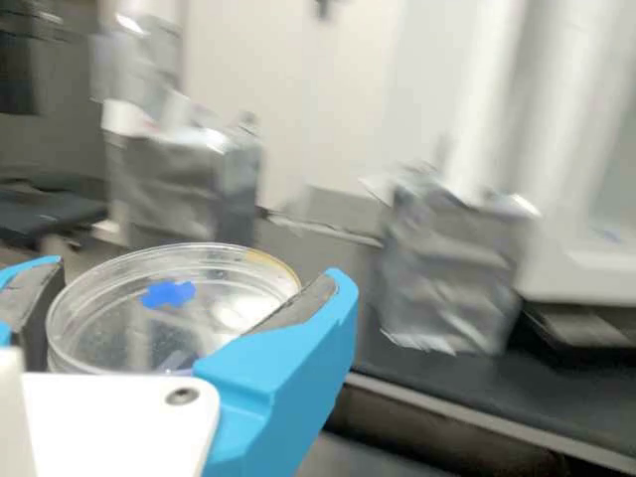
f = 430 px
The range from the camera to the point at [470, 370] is 30.8 cm.
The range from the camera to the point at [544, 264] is 33.1 cm.
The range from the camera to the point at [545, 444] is 26.7 cm.
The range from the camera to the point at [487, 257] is 30.8 cm.
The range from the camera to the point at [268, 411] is 7.0 cm.
